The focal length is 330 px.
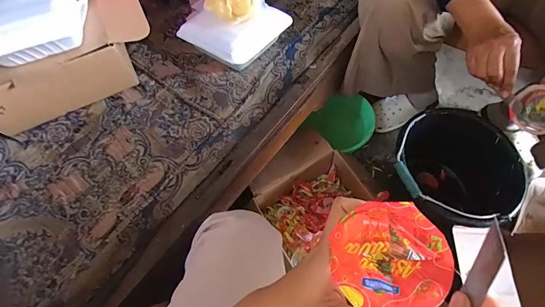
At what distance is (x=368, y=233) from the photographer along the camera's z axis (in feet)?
0.680

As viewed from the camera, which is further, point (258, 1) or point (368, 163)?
point (368, 163)

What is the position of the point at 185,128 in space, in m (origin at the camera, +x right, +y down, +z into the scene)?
(-0.161, -0.048, 0.627)

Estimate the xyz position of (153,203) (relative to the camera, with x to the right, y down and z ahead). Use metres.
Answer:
(-0.200, 0.085, 0.573)

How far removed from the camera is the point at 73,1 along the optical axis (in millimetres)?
595

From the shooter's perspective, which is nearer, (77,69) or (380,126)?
(77,69)

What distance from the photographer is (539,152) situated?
0.705 m

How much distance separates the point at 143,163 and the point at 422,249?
508 mm

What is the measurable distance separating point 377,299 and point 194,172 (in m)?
0.473

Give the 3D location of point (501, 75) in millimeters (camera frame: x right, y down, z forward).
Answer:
(349, -119, 468)

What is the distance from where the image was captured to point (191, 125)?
627 mm

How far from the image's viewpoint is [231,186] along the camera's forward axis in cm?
64.3

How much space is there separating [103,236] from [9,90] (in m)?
0.301

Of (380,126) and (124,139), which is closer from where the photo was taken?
(124,139)

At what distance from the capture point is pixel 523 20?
68.6cm

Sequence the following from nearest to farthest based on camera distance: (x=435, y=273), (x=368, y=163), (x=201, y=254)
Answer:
(x=435, y=273)
(x=201, y=254)
(x=368, y=163)

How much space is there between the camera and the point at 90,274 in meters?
0.530

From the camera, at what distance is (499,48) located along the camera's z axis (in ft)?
1.520

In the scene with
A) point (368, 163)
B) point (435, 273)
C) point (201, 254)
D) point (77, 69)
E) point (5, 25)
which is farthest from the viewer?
point (368, 163)

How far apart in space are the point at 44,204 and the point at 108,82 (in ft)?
0.808

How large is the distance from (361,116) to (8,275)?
82.4 cm

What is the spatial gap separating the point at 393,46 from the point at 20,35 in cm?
68.6

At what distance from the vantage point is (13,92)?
59.4cm
